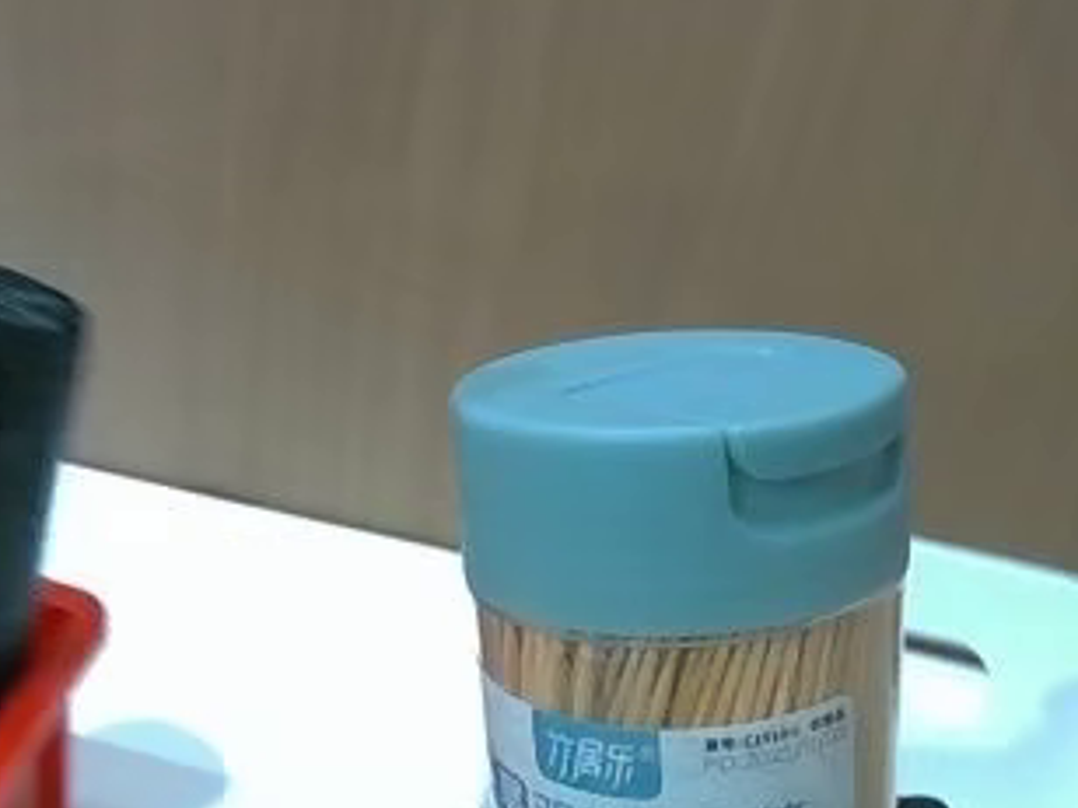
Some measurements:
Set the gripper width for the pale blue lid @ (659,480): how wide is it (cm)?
I'd put it at 4.0 cm.
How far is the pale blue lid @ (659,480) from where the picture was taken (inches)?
The depth is 4.5 in.
